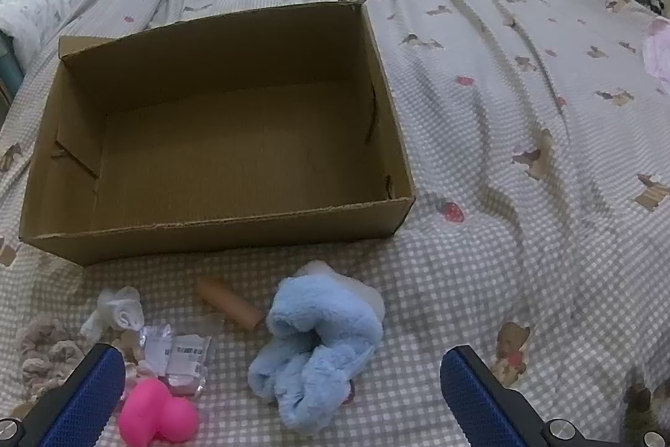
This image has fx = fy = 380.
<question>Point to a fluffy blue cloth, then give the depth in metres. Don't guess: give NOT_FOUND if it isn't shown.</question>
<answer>(319, 354), 0.202 metres</answer>
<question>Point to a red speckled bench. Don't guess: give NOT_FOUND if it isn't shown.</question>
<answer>NOT_FOUND</answer>
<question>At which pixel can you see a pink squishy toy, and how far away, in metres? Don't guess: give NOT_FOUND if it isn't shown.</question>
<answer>(157, 416), 0.206 metres</answer>
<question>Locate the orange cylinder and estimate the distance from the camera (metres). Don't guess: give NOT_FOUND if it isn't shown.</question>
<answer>(229, 307), 0.257 metres</answer>
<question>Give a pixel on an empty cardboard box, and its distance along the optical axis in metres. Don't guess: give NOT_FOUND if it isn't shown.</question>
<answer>(219, 239), 0.263 metres</answer>
